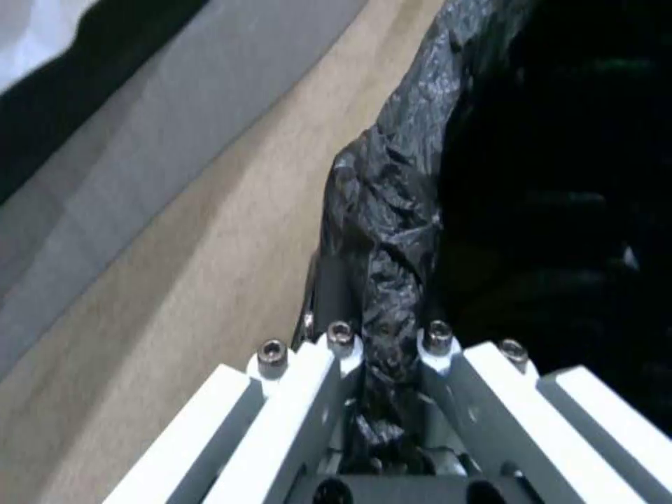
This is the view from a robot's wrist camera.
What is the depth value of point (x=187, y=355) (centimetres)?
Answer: 44.8
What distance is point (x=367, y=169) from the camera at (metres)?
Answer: 0.116
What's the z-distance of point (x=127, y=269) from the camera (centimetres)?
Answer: 50.5
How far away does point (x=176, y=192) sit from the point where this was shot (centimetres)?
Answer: 56.1
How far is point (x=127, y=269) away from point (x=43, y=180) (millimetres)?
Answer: 149
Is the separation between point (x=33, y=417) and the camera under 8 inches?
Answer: no
